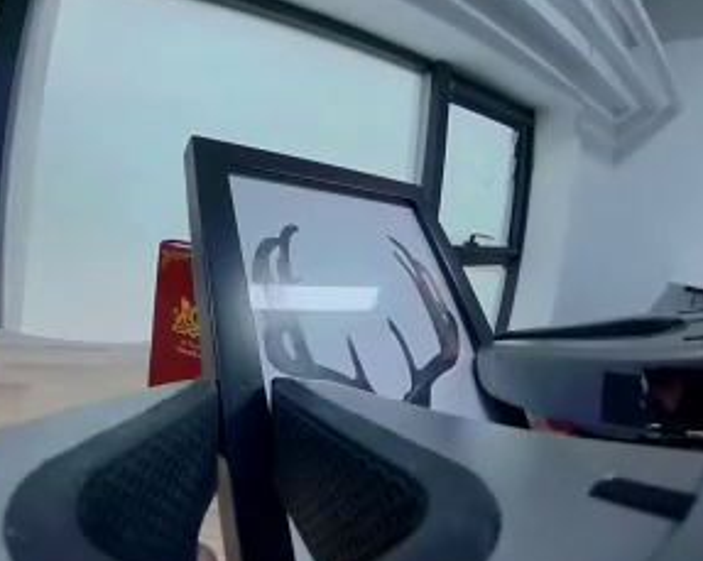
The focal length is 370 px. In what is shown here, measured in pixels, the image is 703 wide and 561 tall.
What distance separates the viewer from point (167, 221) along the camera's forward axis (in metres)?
1.062

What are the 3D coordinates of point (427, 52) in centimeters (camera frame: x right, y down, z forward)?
(38.2, -96.7, 145.9)

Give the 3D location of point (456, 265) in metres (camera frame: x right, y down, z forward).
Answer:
(0.054, -0.007, 0.196)

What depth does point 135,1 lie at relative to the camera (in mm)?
788

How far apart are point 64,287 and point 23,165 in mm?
404

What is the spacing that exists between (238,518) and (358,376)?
65 mm

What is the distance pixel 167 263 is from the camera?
1.570 ft

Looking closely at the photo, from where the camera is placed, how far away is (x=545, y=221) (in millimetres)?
2207

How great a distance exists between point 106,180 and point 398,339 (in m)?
1.099

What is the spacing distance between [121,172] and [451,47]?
1386 millimetres

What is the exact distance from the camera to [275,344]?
0.418 ft

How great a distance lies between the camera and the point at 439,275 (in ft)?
0.617

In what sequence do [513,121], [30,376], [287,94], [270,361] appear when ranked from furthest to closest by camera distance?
[513,121] > [287,94] > [30,376] > [270,361]

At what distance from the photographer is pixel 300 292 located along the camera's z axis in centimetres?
13.9

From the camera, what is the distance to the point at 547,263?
87.60 inches

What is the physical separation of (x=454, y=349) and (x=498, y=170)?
2.158m

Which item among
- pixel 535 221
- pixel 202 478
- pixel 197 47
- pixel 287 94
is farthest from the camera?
pixel 535 221

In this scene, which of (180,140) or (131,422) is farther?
(180,140)

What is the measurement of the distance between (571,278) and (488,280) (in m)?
0.555

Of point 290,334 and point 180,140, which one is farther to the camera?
point 180,140

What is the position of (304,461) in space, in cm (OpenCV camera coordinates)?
(-1.1, 5.0, 10.1)

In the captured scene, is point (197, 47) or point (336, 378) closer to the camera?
point (336, 378)

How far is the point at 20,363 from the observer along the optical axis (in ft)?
1.623
